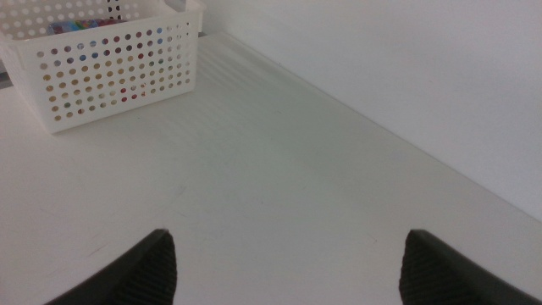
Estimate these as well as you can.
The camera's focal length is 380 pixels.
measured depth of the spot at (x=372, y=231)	467 millimetres
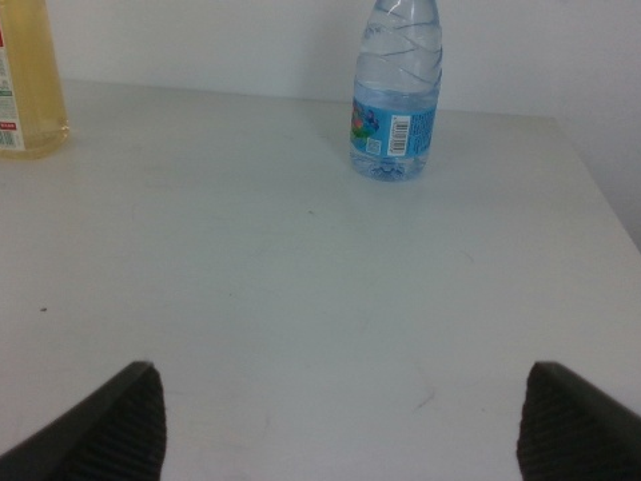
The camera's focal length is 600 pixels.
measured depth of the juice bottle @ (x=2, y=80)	433 millimetres
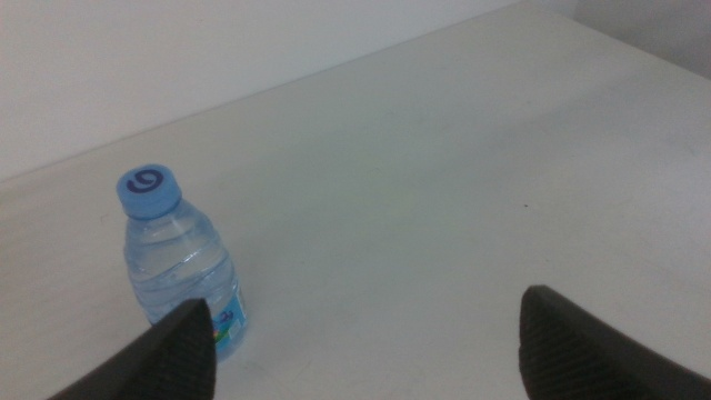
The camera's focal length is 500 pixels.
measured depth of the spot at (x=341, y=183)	522 millimetres
